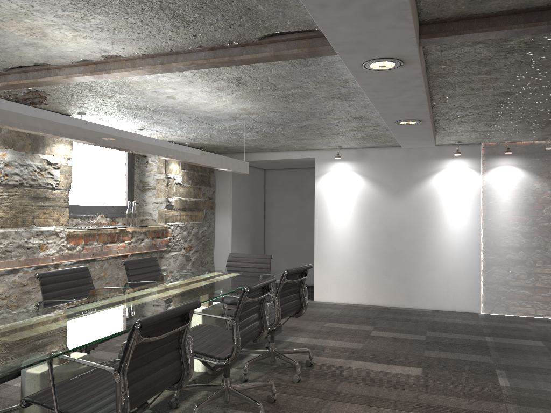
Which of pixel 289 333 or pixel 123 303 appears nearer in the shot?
pixel 123 303

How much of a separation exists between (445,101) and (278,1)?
7.38 ft

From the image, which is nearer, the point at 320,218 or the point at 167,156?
the point at 167,156

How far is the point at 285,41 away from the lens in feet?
8.08

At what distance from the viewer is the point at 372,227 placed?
21.3 feet

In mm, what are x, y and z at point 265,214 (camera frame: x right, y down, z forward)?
(-177, 139, 8489)

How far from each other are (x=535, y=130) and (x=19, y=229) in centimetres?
381

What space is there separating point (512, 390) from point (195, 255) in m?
4.50

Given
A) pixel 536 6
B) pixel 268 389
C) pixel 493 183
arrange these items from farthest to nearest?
1. pixel 493 183
2. pixel 268 389
3. pixel 536 6

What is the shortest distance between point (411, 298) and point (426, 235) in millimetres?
856

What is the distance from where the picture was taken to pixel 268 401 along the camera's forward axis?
314 cm

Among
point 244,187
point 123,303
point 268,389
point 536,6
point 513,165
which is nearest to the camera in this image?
point 536,6

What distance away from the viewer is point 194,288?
3398 millimetres

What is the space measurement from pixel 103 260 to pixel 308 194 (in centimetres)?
412

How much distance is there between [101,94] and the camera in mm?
3658

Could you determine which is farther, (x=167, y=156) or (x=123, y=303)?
(x=167, y=156)

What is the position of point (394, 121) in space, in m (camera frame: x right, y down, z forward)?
(0.98, -0.70, 3.92)

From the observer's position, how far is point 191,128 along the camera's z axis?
5.12 metres

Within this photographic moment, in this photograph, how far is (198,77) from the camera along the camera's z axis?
3.18 m

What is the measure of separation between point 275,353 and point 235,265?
4.04 feet

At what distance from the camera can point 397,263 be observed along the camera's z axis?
251 inches

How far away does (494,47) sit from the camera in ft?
8.36

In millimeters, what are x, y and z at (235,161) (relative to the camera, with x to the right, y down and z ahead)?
(-361, -415, 4360)
